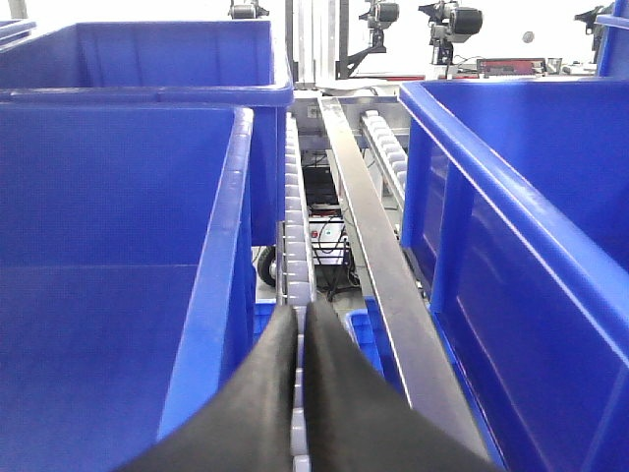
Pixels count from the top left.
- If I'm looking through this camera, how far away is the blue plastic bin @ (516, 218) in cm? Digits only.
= 23.4
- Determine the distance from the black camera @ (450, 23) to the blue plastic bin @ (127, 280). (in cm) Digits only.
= 141.7
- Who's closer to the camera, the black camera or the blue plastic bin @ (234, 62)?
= blue plastic bin
